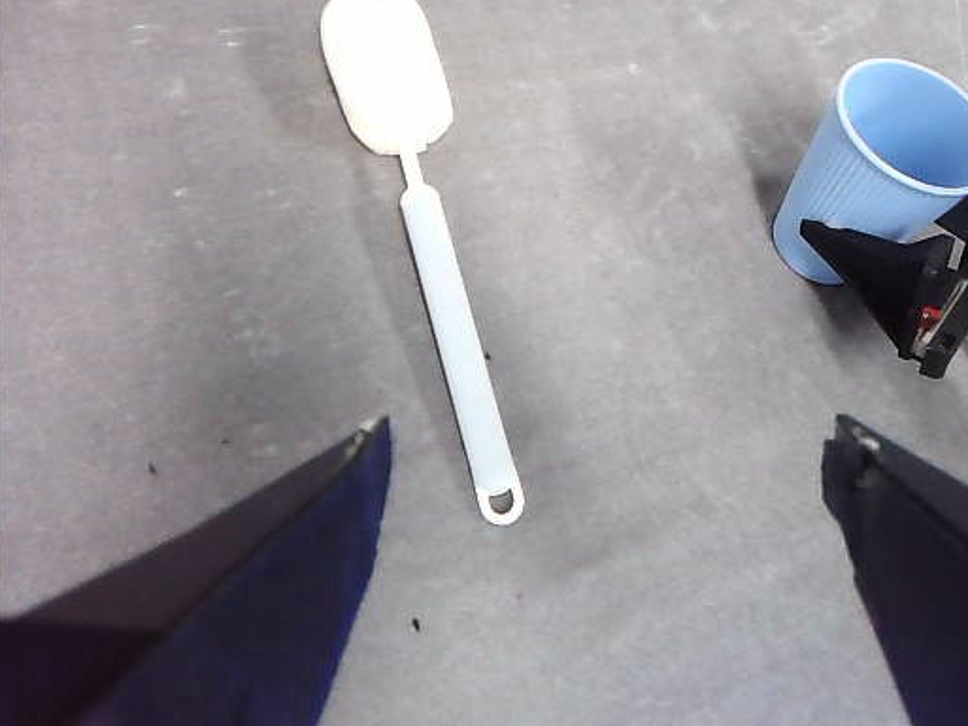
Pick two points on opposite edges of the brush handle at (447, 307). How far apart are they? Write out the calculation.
Actual size ~ 17.1 cm
Edges: (412, 181), (507, 522)
Size in pixels = sqrt((507 - 412)**2 + (522 - 181)**2) = 354 px
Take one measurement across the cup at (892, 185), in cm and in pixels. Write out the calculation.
Actual size ~ 7.4 cm
Edges: (810, 146), (946, 211)
Size in pixels = sqrt((946 - 810)**2 + (211 - 146)**2) = 151 px
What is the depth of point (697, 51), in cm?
56.3
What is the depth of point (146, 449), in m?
0.355
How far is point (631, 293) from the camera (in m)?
0.455
